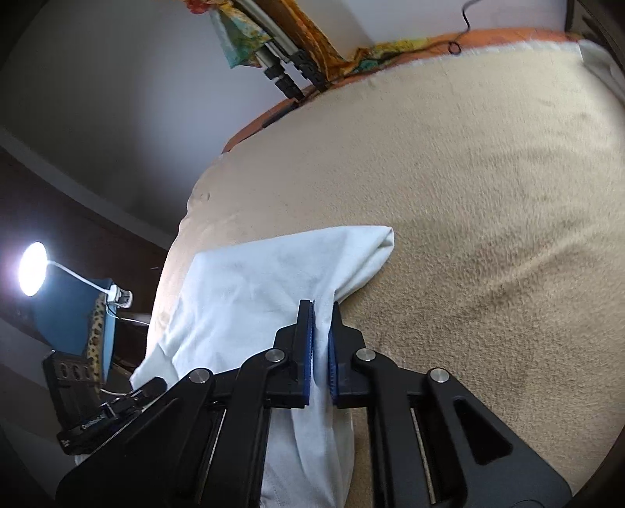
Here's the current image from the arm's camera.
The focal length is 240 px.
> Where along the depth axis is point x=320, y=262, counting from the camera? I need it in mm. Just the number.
137
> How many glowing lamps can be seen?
Just one
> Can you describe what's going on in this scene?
A black two-fingered gripper is pinching a piece of white fabric that lies on a soft beige surface. Colourful patterned cloth and some metal rods are at the far edge. Off to the left, a small round lamp is lit in a dimmer part of the room.
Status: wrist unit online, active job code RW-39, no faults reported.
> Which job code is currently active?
RW-39
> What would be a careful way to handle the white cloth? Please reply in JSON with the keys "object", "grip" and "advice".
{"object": "white cloth", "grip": "gentle pinch on a fold or edge", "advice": "Lift slowly and keep the fabric from snagging or bunching up."}
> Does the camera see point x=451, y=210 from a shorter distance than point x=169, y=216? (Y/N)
Y
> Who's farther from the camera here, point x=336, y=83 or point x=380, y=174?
point x=336, y=83
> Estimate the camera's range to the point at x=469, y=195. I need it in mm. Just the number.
111
